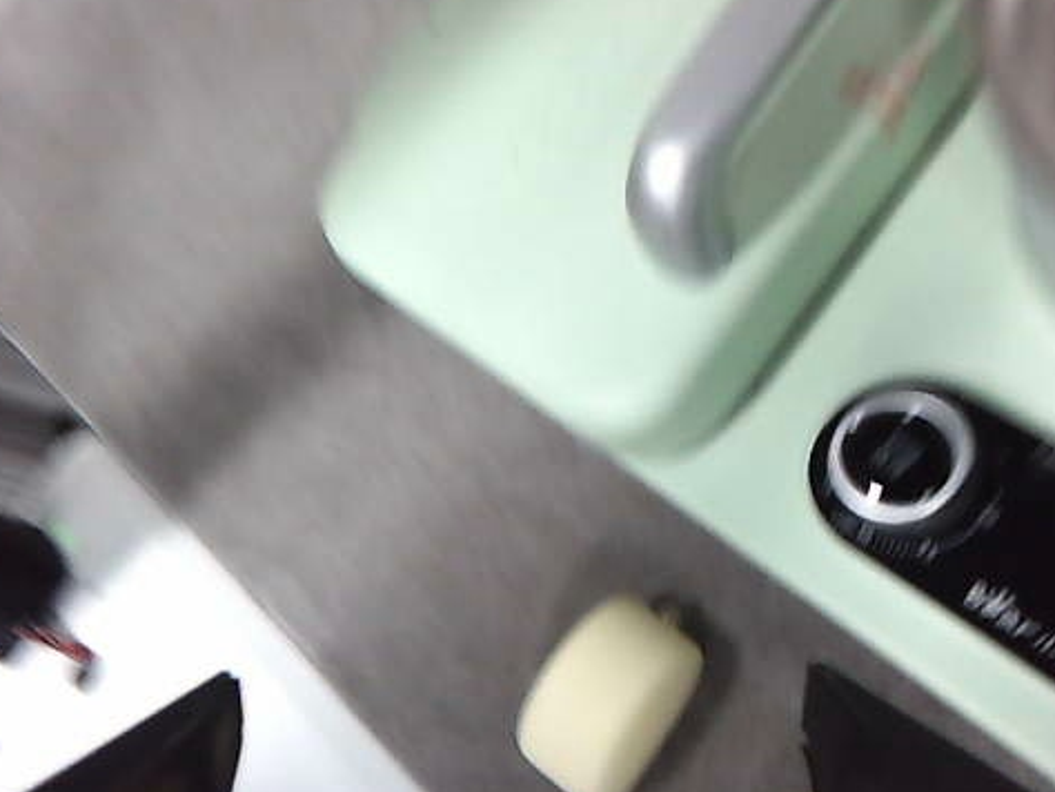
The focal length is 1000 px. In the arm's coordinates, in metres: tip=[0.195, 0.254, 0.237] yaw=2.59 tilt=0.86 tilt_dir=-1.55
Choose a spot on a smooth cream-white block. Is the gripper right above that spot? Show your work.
Smooth cream-white block: pixel (617, 681)
Where the gripper would land: (901, 758)
Error right in the image ≈ -0.071 m
Error up in the image ≈ 0.021 m
Image right, in the arm's axes = (cos(yaw), sin(yaw)) = (cos(2.59), sin(2.59)) = (-0.852, 0.524)
Image up, in the arm's axes = (-sin(yaw), cos(yaw)) = (-0.524, -0.852)
Move = error right × image right + error up × image up = -0.071 × (-0.852, 0.524) + 0.021 × (-0.524, -0.852) = (0.049, -0.055) m
New position = tip + move = (0.195, 0.254) + (0.049, -0.055) = (0.244, 0.199) m
Distance to move = √(0.049² + (-0.055)²) = 0.074 m
Lined up (within 0.02 m)? 0.074 ≥ 0.02, so no
